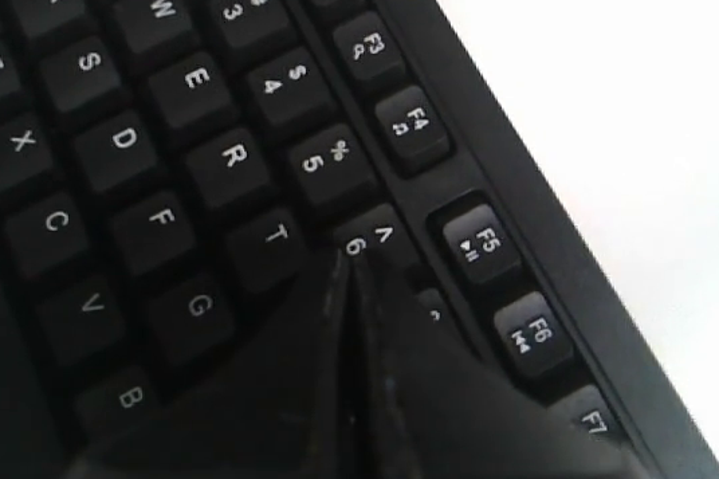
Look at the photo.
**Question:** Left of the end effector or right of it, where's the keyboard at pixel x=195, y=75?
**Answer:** Left, as far as I can tell.

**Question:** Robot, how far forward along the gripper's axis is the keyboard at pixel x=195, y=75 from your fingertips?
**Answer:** Roughly 3.8 centimeters ahead of the tips.

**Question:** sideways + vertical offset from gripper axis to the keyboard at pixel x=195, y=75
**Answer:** The gripper should go 3.2 centimeters to the left and 3.8 centimeters up.

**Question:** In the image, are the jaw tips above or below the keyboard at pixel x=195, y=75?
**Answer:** The jaw tips appear below the keyboard at pixel x=195, y=75 in the image.

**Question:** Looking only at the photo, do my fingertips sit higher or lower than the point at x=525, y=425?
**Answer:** The fingertips are higher in the photo.

